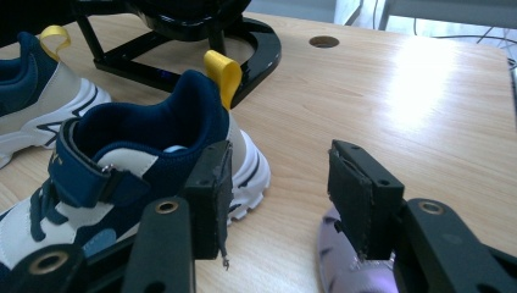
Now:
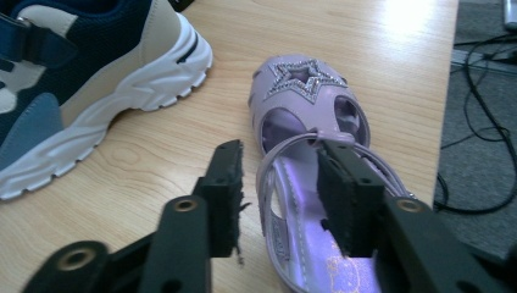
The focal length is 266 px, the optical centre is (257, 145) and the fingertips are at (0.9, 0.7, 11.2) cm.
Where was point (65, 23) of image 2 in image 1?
[145, 165]
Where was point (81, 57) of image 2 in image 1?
[150, 194]
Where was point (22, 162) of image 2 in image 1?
out of view
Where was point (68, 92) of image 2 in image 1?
[127, 226]
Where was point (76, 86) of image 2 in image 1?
[136, 220]
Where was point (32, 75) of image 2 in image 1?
[99, 212]
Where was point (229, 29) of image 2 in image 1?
[282, 138]
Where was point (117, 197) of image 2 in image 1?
out of view
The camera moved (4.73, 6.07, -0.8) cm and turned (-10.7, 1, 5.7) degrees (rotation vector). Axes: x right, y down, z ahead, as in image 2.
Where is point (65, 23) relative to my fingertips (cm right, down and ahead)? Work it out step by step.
Same point in image 1: (145, 165)
Lens distortion: small
With the camera's turn undone = (145, 165) rotated by (10.7, -1, -5.7) degrees = (140, 127)
Shift in y = 127 − 23 = 104 px
Pixels from centre = 127 − 145 = -18 px
Depth = (focal length × move down − pixels from centre × move ahead) / shift = (266 × 6.07 − (-18) × (-0.8)) / 104 = (1614.62 − 14.4) / 104 = 1600.22 / 104 = 15.4 cm
Right of the camera ≈ -11.3 cm
Down from the camera ≈ -7.2 cm
From the fingertips = (right, down, depth) − fingertips = (-11.3, -7.2, 15.4) − (0.9, 0.7, 11.2) = (-12.2, -7.9, 4.2) cm
If I closed now, would that point be between the fingertips? no
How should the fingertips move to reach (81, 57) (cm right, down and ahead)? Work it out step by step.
Same point in image 1: (150, 194)
Lens distortion: small
With the camera's turn undone = (150, 194) rotated by (10.7, -1, -5.7) degrees = (150, 154)
Shift in y = 154 − 57 = 97 px
Pixels from centre = 154 − 145 = 9 px
Depth = (focal length × move down − pixels from centre × move ahead) / shift = (266 × 6.07 − 9 × (-0.8)) / 97 = (1614.62 − (-7.2)) / 97 = 1621.82 / 97 = 16.7 cm
Right of the camera ≈ -11.2 cm
Down from the camera ≈ -5.6 cm
From the fingertips = (right, down, depth) − fingertips = (-11.2, -5.6, 16.7) − (0.9, 0.7, 11.2) = (-12.1, -6.3, 5.5) cm
If I closed now, would that point be between the fingertips? no
